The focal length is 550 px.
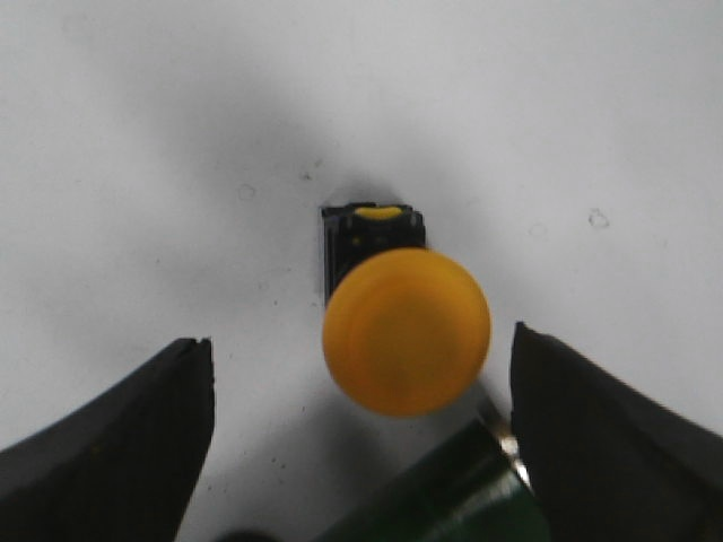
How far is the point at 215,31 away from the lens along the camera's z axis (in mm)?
171

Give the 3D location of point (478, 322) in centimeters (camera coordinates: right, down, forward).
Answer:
(2.6, 1.7, 12.5)

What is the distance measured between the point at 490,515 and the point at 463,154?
0.370 feet

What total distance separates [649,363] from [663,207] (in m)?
0.06

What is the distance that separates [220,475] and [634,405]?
16.5 cm

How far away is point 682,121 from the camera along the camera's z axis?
0.667ft

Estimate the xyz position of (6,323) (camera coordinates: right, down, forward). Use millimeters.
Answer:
(-116, 25, 181)

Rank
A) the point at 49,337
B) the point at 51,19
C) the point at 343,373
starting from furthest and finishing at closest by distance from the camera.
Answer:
1. the point at 49,337
2. the point at 51,19
3. the point at 343,373

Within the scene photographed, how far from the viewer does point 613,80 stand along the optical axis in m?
0.20

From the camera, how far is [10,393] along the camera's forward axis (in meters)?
0.19

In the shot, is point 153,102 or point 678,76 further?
point 678,76

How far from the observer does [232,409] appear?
20.1 cm

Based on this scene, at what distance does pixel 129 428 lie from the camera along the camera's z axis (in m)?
0.08

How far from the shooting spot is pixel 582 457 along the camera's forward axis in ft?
0.30

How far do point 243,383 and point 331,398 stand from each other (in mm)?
33

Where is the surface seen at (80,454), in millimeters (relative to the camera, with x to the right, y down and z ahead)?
(-35, 26, 70)

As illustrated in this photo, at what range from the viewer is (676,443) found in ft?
0.24

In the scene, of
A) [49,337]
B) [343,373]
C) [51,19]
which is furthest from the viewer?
[49,337]

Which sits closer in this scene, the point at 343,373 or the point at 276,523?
the point at 343,373

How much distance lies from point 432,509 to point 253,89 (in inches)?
5.24

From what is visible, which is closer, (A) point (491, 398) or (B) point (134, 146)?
(B) point (134, 146)

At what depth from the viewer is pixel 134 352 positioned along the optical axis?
19.0cm

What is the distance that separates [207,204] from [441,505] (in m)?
0.11
